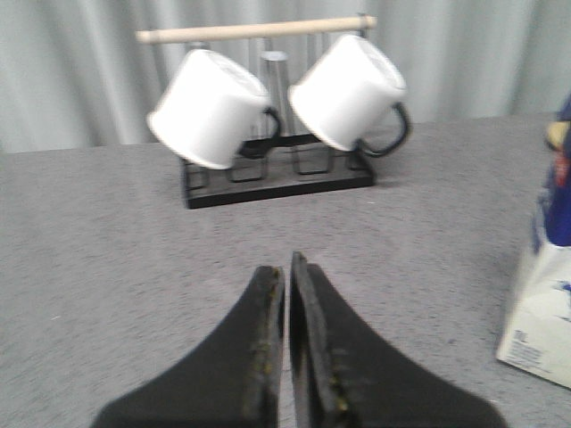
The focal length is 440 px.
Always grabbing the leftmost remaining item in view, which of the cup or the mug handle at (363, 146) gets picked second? The mug handle.
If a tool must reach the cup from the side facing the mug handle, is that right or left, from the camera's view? Right.
